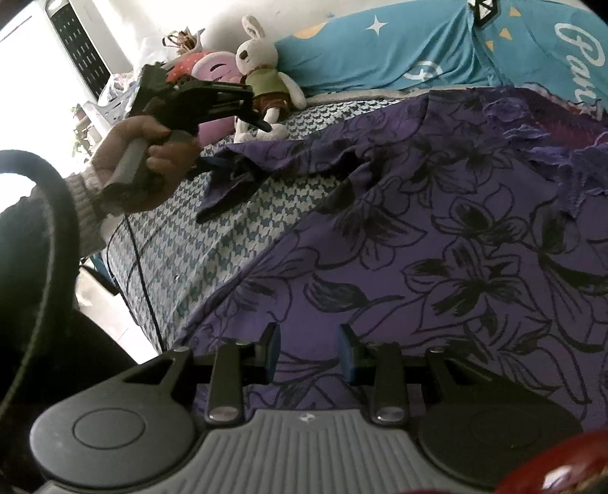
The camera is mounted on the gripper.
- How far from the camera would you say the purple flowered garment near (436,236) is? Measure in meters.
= 0.201
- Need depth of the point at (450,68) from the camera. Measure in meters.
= 0.341
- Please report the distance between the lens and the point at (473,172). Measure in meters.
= 0.223
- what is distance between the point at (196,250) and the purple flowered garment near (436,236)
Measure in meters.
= 0.279
